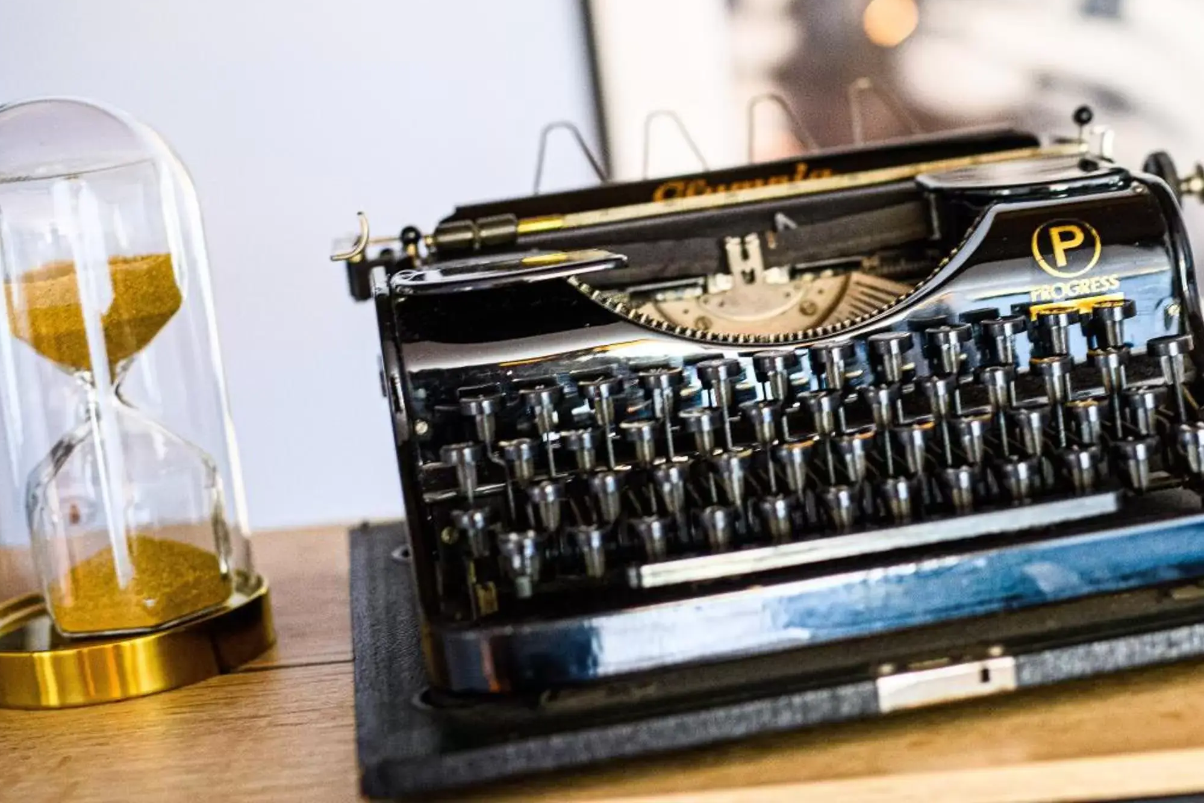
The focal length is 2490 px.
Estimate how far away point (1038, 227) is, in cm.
85.2
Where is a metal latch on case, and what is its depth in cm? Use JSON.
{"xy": [945, 684], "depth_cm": 72.8}
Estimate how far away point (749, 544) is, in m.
0.767
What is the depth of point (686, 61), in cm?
107.3
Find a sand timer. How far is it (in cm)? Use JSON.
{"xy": [82, 409], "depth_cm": 91.1}
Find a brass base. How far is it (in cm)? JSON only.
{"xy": [111, 661], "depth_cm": 84.5}
